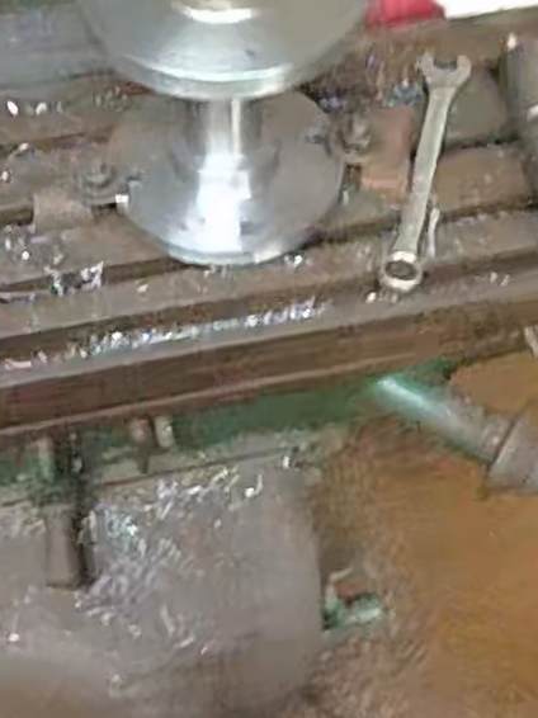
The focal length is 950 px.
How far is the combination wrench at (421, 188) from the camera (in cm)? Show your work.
Edges: (446, 63), (401, 294)
Physical size across the line of sight: about 16.6 cm
Apparent size = sqrt((446 - 401)^2 + (294 - 63)^2) = 235 px
Depth = focal length * physical size / apparent size = 950 * 16.6 / 235 = 67.1 cm
